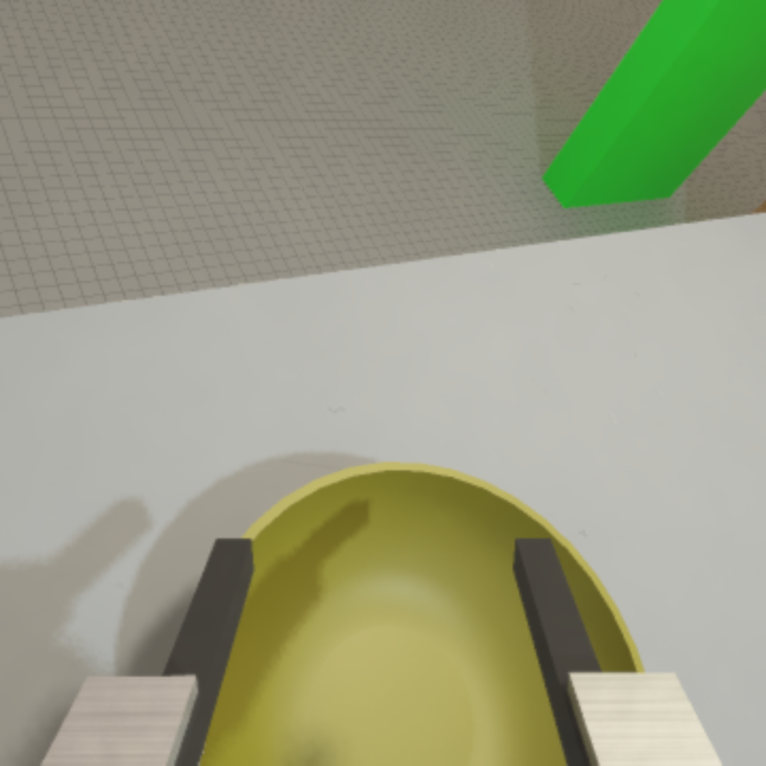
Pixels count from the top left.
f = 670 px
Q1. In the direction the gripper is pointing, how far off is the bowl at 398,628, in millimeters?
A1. About 46 millimeters

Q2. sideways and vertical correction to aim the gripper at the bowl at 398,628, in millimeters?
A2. 4 millimeters to the right / 64 millimeters down

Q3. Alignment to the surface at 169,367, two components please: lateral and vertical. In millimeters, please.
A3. 81 millimeters to the left / 8 millimeters up

